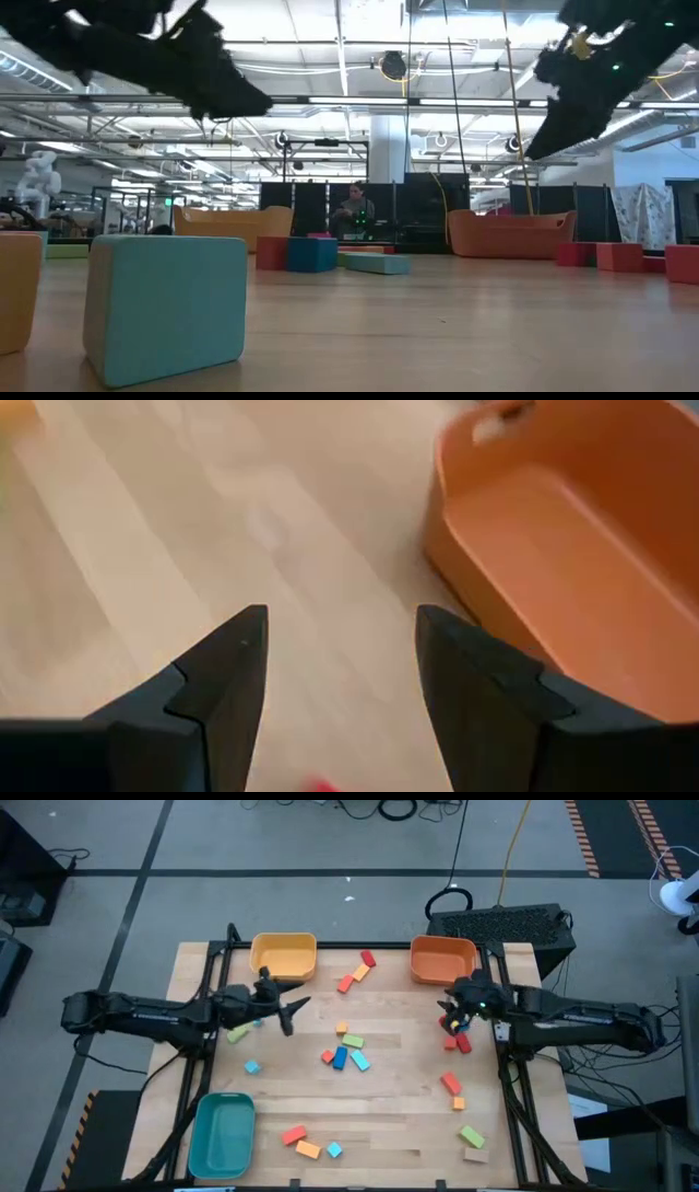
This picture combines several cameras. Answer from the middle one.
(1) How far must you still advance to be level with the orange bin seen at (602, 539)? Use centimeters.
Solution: Approx. 18.2 cm
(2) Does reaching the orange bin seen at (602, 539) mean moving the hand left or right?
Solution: Right
